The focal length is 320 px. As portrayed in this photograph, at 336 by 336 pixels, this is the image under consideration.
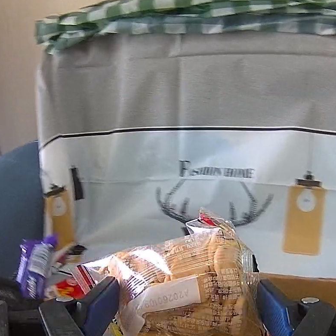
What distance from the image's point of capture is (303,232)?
1.529ft

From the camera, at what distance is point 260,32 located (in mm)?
475

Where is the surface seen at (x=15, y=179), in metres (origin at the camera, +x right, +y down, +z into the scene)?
(-0.255, 0.014, 0.497)

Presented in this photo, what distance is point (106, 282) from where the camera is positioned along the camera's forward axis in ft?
0.39

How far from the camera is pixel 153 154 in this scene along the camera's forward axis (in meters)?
0.55

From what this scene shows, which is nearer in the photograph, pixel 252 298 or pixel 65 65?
pixel 252 298

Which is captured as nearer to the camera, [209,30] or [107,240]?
[209,30]

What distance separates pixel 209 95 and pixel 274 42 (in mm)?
141

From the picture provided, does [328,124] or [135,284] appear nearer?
[135,284]

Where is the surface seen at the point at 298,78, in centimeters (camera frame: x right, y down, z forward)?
(20.3, -14.7, 46.9)

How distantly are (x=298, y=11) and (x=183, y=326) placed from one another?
498mm

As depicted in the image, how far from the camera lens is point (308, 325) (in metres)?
0.07

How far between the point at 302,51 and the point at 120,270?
465mm

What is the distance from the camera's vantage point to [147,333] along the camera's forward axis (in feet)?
0.39

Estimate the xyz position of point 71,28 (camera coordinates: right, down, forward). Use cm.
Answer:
(-17.9, -26.2, 53.9)

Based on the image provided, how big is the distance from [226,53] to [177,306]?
0.47m

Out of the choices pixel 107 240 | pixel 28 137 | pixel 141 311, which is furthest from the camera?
pixel 28 137

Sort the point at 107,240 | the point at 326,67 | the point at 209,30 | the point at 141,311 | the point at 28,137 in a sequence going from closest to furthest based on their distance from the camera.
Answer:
the point at 141,311
the point at 326,67
the point at 209,30
the point at 107,240
the point at 28,137

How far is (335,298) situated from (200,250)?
0.20m

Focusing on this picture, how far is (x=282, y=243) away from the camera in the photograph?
471 millimetres

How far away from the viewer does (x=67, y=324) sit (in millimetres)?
76

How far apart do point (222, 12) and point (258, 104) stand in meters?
0.16

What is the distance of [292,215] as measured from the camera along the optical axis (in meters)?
0.47
